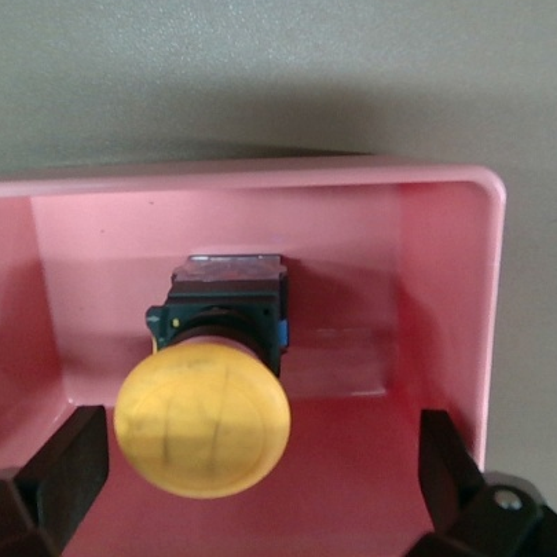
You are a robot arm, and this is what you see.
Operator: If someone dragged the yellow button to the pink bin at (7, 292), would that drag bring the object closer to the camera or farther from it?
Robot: Farther
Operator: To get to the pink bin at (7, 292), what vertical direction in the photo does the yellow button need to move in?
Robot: Up
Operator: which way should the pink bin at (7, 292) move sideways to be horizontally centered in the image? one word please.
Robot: Right
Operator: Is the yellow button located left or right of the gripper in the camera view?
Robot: Left
